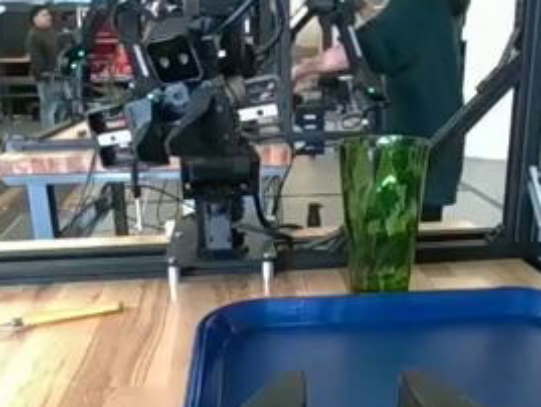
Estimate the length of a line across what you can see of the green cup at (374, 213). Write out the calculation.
True size ~ 7.7 cm
Endpoints: (344, 213), (419, 213)
Size in the image = 419 - 344 = 75 px
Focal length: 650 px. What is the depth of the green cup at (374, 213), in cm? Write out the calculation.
Distance from the camera = focal length * true size / size in the image = 650 * 7.7 / 75 = 66.7 cm
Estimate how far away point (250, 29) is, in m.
0.677
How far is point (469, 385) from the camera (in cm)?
50.3
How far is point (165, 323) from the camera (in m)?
0.632
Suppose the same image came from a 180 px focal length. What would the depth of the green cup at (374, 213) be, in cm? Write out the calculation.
Distance from the camera = focal length * true size / size in the image = 180 * 7.7 / 75 = 18.5 cm
